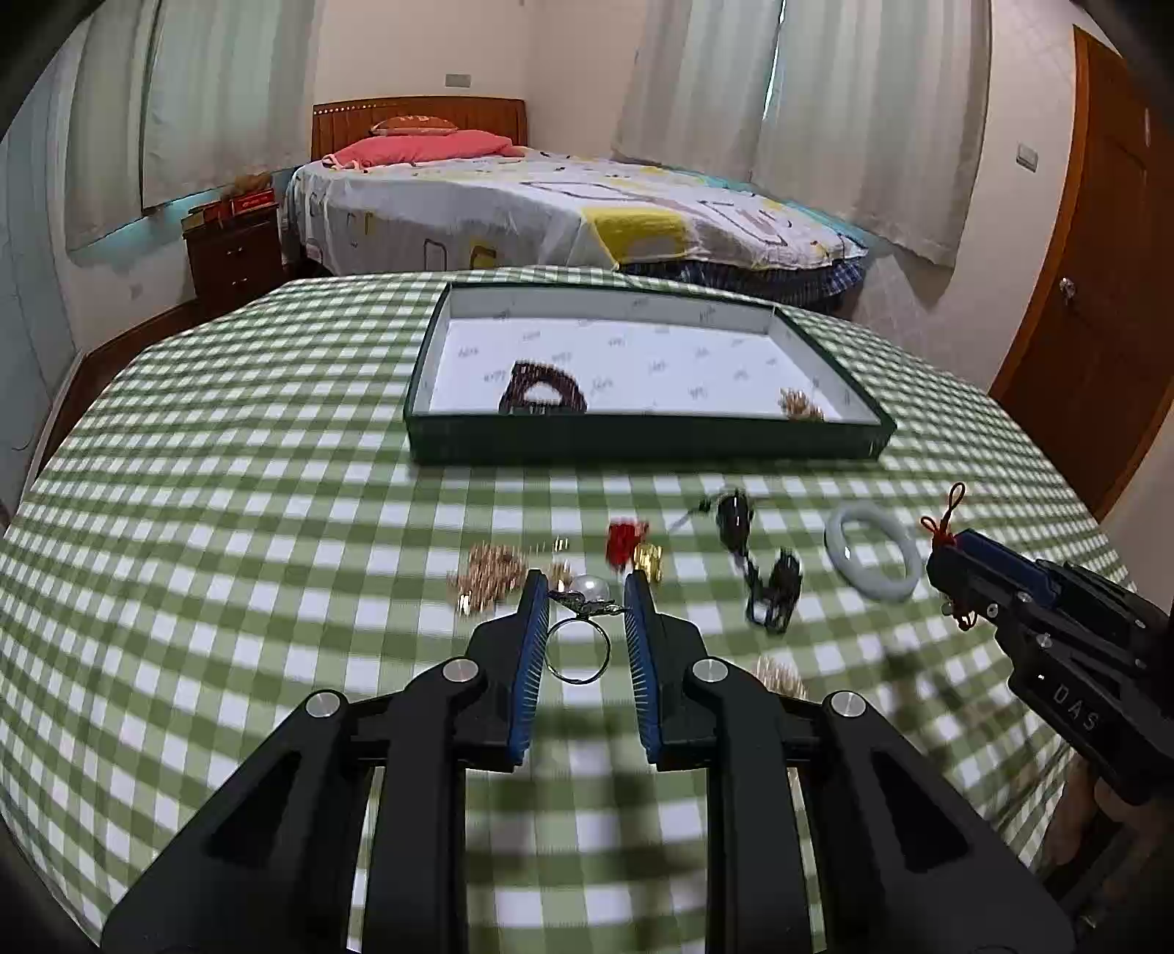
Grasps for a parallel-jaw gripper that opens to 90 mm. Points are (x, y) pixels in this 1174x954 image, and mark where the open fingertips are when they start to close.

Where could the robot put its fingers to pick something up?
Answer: [[819, 505], [924, 600]]

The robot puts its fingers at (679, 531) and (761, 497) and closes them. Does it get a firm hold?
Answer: Yes

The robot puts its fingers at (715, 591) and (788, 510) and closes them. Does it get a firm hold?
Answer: No

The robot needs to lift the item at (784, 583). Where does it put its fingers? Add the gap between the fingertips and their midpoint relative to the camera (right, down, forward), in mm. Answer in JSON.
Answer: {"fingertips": [[707, 572], [822, 562]], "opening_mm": 70, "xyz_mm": [91, 47, 210]}

